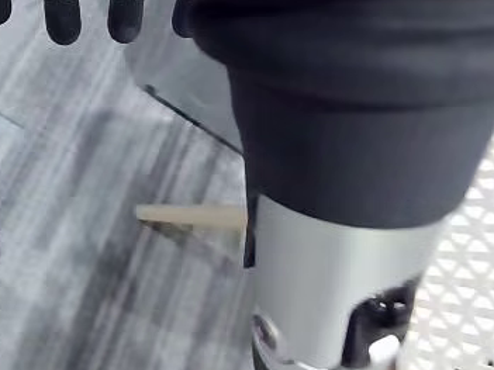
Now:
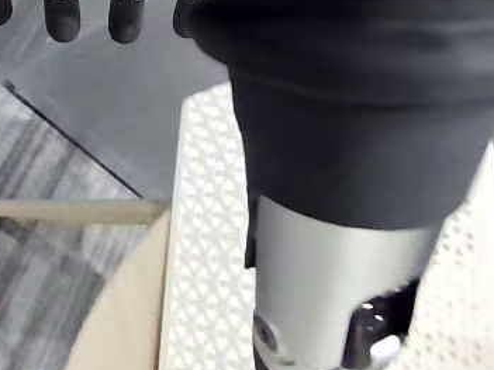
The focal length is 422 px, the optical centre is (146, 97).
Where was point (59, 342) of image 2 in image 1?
[231, 348]
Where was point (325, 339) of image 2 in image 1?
on the gripper
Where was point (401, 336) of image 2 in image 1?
on the gripper
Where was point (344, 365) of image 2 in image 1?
on the gripper
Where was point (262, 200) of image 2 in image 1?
on the gripper
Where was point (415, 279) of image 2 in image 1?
on the gripper
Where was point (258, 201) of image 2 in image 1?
on the gripper
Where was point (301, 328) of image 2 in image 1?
on the gripper
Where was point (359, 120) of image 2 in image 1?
on the gripper
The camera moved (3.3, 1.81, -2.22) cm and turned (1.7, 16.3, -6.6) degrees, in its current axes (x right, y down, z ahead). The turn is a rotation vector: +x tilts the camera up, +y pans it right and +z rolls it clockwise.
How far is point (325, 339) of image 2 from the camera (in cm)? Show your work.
Match in image 1: it moves with the camera, so can't triangulate
Depth ≈ 7.7 cm
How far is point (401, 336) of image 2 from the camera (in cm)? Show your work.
Match in image 1: it moves with the camera, so can't triangulate
Depth ≈ 7.6 cm
